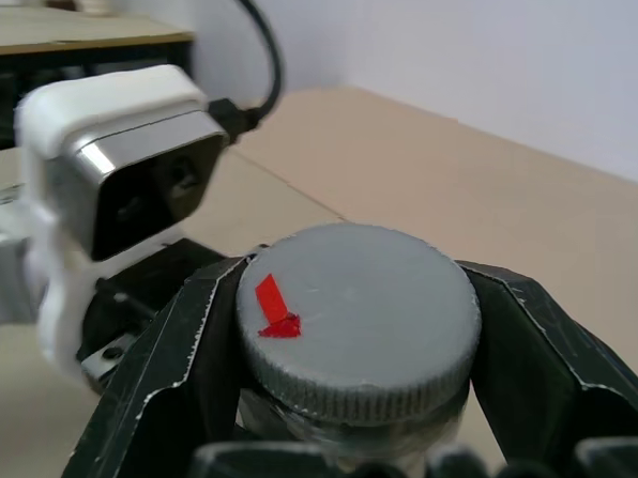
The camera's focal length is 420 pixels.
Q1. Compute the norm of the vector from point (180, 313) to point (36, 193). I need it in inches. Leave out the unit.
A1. 2.9

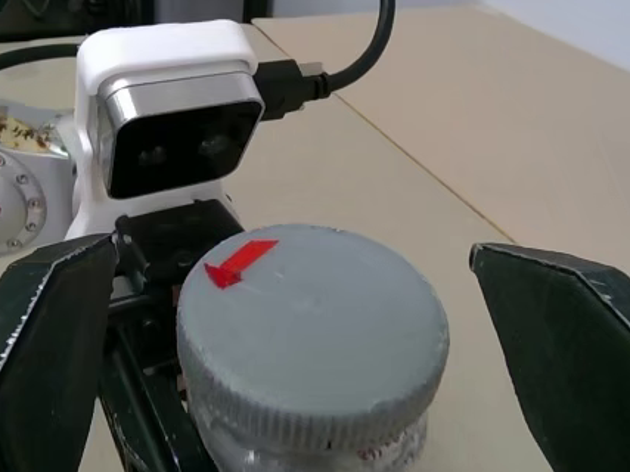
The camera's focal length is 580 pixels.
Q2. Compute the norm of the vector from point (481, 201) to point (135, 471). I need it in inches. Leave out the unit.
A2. 14.7

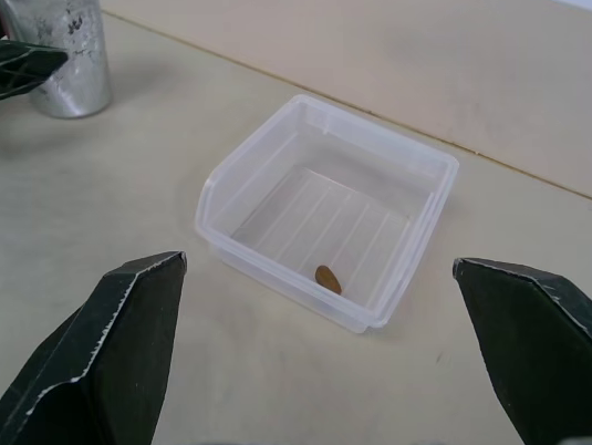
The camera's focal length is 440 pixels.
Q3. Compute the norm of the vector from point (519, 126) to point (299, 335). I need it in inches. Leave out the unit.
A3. 10.6

